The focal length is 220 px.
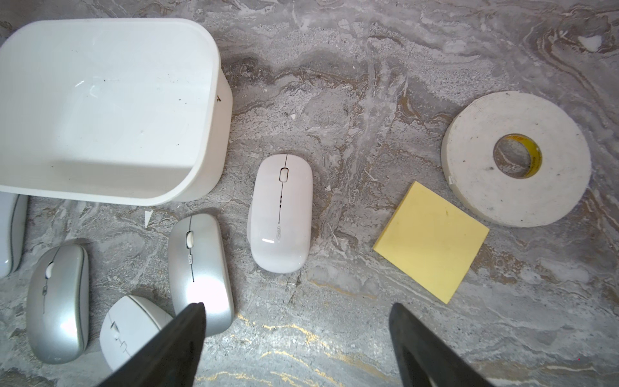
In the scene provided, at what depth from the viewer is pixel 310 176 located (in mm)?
219

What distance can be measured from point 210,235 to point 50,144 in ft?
0.767

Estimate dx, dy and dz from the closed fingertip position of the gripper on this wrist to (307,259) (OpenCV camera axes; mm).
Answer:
(9, 15, 126)

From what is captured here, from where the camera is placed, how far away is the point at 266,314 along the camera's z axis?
0.217m

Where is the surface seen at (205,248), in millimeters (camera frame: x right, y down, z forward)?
(-89, 52, 211)

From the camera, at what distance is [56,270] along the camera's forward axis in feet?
0.744

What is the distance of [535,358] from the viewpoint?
188 mm

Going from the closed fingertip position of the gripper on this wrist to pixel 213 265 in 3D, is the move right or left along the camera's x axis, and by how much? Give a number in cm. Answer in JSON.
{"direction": "left", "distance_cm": 8.1}

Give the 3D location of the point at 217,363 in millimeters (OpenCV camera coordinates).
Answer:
(-79, 159, 214)

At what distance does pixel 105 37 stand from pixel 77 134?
122mm

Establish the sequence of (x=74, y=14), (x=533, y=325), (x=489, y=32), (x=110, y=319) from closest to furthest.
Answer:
(x=533, y=325)
(x=110, y=319)
(x=489, y=32)
(x=74, y=14)

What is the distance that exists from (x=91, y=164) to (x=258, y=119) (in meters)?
0.212

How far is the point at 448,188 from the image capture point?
0.217 metres

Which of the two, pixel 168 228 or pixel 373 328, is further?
pixel 168 228

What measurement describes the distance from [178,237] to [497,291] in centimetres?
30.6

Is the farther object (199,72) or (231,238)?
(199,72)

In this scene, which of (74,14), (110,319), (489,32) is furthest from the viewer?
(74,14)

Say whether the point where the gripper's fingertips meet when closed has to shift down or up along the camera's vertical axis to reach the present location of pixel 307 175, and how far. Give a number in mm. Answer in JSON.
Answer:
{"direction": "up", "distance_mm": 65}

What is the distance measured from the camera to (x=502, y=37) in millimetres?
235

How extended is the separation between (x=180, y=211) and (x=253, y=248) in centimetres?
10.2

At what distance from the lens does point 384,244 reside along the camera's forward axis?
8.12 inches

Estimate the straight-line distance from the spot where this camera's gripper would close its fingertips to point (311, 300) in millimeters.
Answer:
130

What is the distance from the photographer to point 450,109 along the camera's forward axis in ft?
0.753

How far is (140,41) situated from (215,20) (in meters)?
0.099

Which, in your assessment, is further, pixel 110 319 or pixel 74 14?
pixel 74 14

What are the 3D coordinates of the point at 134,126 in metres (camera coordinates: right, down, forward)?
(-0.198, -0.073, 0.263)

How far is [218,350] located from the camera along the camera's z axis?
0.709ft
